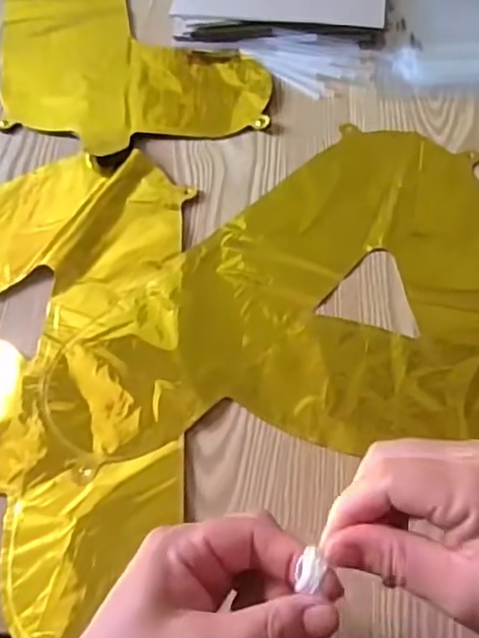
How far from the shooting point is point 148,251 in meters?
0.48

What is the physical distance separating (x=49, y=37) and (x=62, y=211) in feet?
0.76

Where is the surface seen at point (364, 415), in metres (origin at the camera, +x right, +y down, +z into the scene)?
(0.083, 0.063, 0.399)

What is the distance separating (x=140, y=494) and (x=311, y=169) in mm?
297

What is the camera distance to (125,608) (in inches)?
9.58

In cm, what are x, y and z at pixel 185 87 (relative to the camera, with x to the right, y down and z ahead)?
(-5.1, -21.9, 56.7)

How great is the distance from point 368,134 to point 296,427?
275 mm

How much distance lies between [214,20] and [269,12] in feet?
0.18

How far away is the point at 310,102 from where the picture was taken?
0.55 metres

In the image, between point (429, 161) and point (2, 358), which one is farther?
point (429, 161)

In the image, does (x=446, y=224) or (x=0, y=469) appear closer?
(x=0, y=469)

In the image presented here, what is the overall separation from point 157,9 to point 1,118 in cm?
20.7

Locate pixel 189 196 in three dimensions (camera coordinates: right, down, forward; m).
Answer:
(-0.041, -0.102, 0.504)

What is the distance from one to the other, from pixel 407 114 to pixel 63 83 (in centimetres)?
32.4

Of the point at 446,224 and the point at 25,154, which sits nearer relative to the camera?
the point at 446,224

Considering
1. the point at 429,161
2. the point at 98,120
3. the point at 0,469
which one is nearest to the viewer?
the point at 0,469

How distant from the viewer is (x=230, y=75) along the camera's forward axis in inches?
22.38

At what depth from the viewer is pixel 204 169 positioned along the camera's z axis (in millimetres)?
520

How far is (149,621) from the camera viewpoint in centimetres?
23.9

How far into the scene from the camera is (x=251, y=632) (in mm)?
233

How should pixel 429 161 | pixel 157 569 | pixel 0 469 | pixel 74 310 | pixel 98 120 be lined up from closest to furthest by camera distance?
pixel 157 569 < pixel 0 469 < pixel 74 310 < pixel 429 161 < pixel 98 120

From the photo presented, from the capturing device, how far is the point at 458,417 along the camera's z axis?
15.61 inches

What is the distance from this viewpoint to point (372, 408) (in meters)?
0.40
